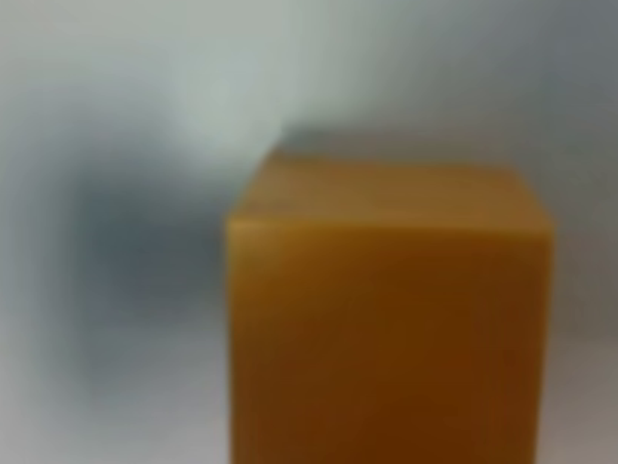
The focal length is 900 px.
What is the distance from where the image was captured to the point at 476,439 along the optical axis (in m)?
0.118

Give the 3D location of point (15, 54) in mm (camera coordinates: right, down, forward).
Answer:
(-50, -30, 152)

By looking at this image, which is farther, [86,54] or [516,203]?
[86,54]

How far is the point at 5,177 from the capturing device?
158 millimetres

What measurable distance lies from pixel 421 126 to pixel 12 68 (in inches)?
2.75

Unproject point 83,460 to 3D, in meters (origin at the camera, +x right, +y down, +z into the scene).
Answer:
(-0.042, 0.043, 0.171)

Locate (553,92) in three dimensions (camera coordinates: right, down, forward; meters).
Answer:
(0.039, -0.023, 0.147)

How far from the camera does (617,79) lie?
14.6 centimetres

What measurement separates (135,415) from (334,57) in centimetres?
7.5

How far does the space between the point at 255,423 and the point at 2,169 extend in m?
0.071

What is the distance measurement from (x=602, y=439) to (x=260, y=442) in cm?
7.2

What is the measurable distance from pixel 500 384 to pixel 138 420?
0.078 meters

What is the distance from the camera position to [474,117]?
0.489 feet

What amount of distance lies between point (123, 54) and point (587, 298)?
89 mm

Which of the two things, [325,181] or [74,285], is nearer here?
[325,181]

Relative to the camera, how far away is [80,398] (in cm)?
16.9

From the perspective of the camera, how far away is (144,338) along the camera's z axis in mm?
164

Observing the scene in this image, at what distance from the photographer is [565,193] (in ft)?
0.498

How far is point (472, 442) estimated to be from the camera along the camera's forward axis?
118 millimetres

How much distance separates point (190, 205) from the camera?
0.513ft
